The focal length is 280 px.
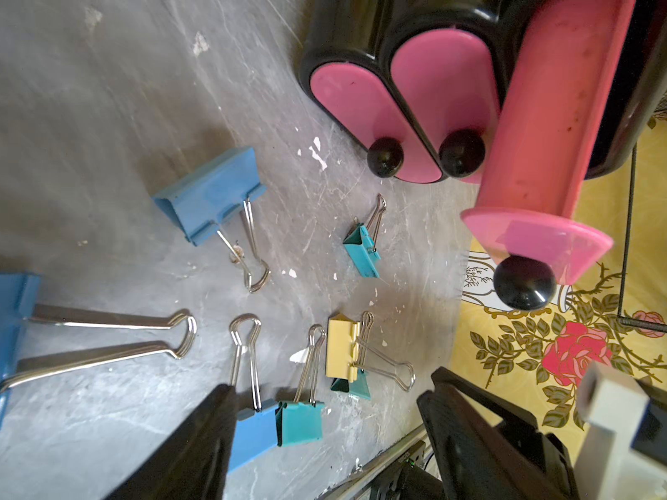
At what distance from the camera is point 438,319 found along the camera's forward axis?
1.778ft

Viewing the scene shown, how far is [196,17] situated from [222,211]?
0.089m

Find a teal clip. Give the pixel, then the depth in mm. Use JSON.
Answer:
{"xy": [355, 387], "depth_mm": 278}

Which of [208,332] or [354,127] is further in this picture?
[354,127]

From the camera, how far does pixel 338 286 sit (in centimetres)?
25.9

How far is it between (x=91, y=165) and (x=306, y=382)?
201 mm

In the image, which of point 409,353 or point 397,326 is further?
point 409,353

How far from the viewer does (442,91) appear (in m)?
0.161

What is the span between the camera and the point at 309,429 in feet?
0.722

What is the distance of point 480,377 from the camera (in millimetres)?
679

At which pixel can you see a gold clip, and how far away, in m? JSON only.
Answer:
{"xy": [340, 351], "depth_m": 0.254}

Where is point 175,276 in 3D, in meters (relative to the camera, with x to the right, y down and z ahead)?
(-0.081, 0.012, 0.141)

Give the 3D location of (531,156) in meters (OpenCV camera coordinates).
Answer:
(0.071, -0.032, 0.101)

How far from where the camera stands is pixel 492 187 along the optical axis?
0.359 feet

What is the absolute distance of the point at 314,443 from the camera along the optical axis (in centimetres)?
25.8

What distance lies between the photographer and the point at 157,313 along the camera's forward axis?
0.137 metres

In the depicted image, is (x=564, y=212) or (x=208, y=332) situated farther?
(x=208, y=332)

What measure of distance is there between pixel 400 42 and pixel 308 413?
0.239 metres

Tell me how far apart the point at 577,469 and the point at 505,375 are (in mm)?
535
